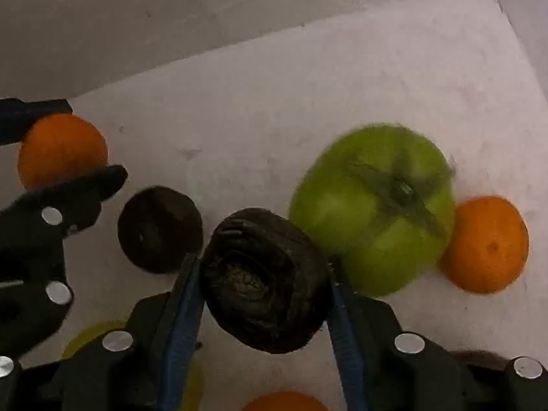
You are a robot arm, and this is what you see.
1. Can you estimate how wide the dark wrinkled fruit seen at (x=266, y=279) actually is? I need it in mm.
41 mm
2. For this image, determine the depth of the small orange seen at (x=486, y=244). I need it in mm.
142 mm
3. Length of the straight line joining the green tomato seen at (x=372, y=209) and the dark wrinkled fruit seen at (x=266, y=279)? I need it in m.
0.047 m
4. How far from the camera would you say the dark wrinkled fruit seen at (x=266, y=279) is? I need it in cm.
10.9 cm
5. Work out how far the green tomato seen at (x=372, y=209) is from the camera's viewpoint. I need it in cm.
13.2 cm
